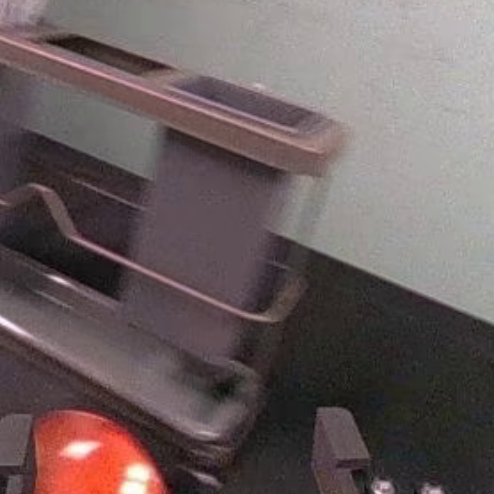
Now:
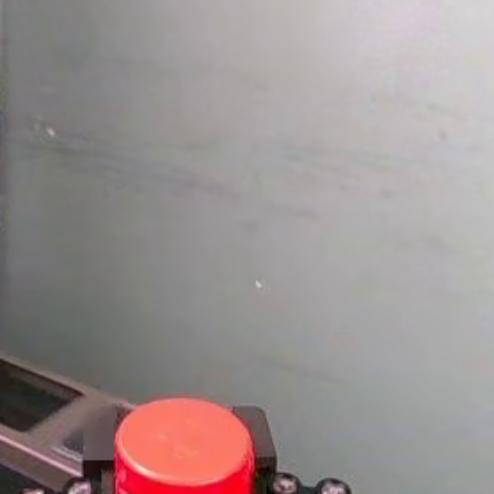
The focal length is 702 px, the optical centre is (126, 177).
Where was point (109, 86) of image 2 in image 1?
out of view
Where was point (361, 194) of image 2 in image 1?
[377, 3]
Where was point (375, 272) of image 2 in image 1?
[377, 82]
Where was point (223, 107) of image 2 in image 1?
out of view
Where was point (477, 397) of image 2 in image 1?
[448, 204]
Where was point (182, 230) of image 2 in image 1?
[191, 27]
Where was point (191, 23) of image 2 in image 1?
out of view
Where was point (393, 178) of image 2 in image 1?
out of view
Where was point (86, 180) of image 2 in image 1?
out of view
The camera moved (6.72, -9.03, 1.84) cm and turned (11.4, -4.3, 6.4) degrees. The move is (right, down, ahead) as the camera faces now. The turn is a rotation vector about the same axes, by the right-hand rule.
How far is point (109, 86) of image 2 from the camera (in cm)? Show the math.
In image 1: out of view, so can't triangulate
Estimated depth ≈ 91.2 cm
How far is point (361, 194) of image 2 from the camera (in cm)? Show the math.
In image 1: (377, 3)
Lens distortion: small
Corrected for the turn = (377, 3) rotated by (-11.4, 4.3, -6.4) degrees = (415, 114)
Shift in y = 114 − 194 = -80 px
Pixels from centre = 114 − 177 = -63 px
Depth = (focal length × move down − pixels from centre × move ahead) / shift = (702 × (-9.03) − (-63) × 1.84) / (-80) = (-6339.06 − (-115.92)) / (-80) = -6223.14 / (-80) = 77.8 cm
